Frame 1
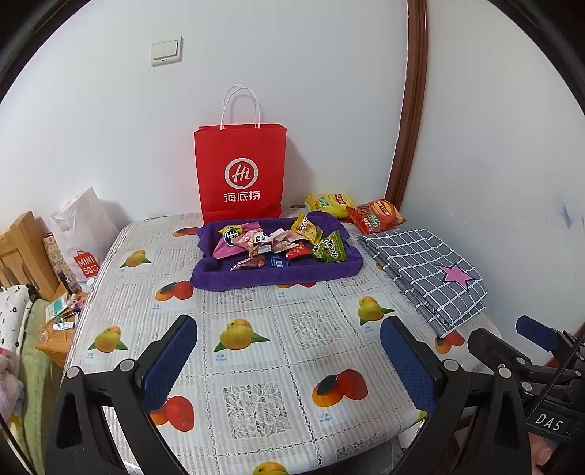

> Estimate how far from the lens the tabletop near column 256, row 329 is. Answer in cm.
34.9 cm
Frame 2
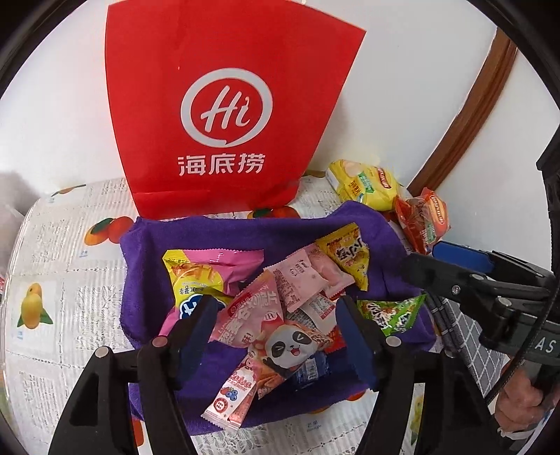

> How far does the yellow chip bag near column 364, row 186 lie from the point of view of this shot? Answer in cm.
33.3 cm
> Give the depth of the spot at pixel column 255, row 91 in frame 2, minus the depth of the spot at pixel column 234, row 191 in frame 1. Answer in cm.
-40.3 cm
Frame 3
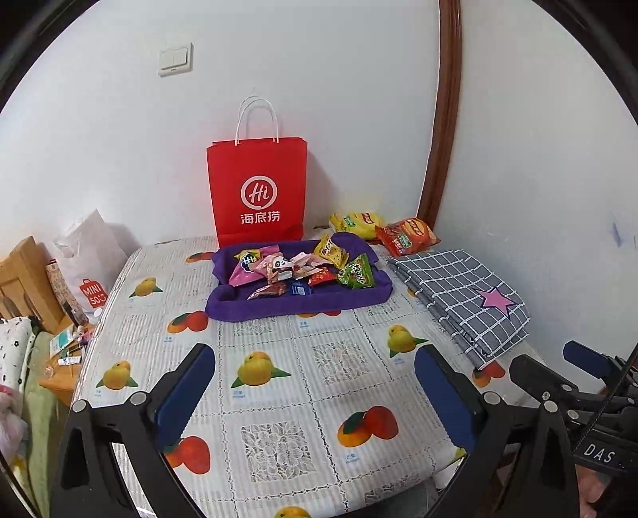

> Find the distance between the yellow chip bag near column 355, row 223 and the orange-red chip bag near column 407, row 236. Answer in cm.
14.9 cm
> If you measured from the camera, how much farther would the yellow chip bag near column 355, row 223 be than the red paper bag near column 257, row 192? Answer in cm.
14.2 cm
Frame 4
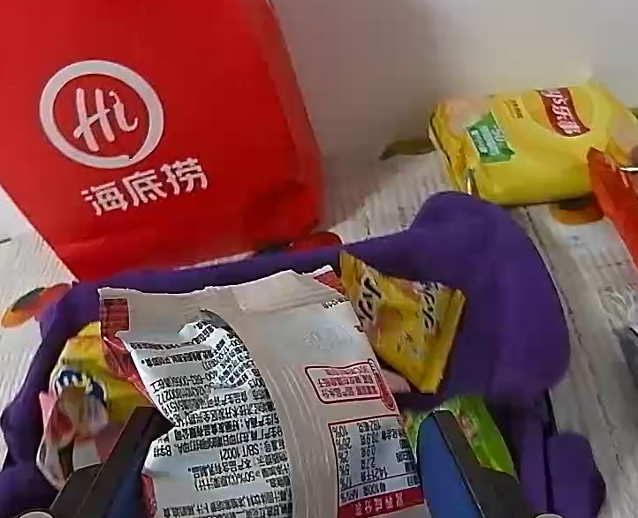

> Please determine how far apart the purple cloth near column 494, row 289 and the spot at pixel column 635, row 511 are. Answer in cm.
15.3 cm
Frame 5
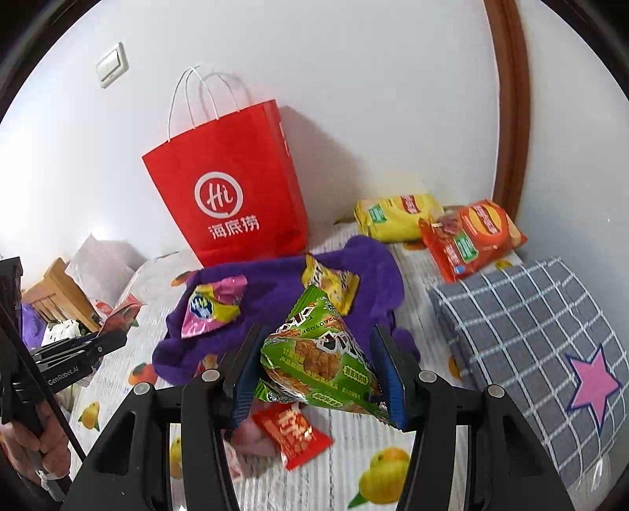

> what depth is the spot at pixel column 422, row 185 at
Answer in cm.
46.8 cm
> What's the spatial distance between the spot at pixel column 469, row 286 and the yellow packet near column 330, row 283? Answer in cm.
18.9 cm
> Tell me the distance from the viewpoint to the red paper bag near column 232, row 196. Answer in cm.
35.2 cm
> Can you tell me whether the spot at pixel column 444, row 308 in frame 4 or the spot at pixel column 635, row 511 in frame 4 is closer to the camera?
The spot at pixel column 635, row 511 in frame 4
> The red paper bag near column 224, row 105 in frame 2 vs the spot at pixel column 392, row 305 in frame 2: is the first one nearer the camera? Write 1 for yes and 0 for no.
1
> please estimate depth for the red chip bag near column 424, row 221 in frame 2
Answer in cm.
32.6 cm
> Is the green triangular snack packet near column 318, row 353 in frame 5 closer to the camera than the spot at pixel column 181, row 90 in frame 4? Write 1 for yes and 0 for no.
1
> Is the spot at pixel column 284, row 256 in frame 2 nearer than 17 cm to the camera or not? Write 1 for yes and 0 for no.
0
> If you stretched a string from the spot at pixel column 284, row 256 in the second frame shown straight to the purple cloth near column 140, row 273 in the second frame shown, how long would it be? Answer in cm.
16.8 cm
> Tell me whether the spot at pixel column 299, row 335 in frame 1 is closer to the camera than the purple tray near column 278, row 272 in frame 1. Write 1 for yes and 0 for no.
1
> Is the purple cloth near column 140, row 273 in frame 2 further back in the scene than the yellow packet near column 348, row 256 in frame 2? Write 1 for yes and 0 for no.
0
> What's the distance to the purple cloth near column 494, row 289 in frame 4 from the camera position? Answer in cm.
31.0 cm
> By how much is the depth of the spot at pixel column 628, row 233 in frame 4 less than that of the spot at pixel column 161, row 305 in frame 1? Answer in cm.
5.0 cm
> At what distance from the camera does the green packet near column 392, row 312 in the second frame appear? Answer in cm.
20.2 cm
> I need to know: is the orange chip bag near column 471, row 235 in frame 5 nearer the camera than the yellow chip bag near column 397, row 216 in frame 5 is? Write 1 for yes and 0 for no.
1
